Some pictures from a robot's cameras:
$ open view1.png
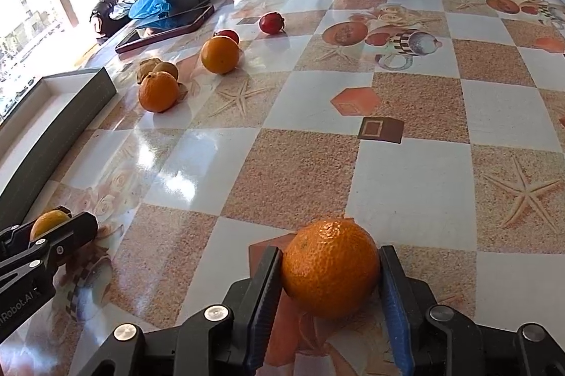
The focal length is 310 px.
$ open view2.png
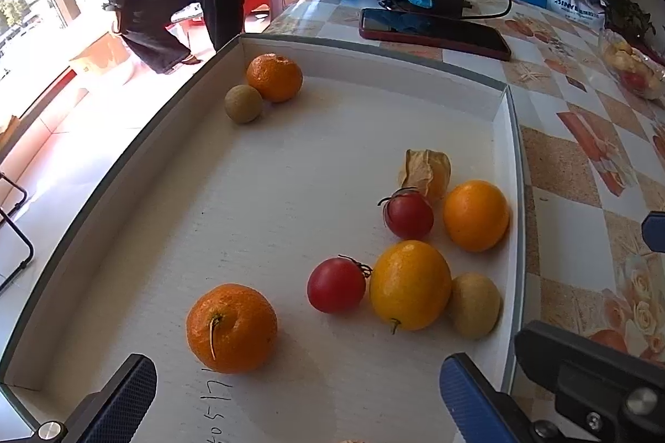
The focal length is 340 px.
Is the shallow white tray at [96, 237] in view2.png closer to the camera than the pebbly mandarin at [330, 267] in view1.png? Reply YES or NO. NO
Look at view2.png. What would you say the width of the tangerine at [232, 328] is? 35 mm
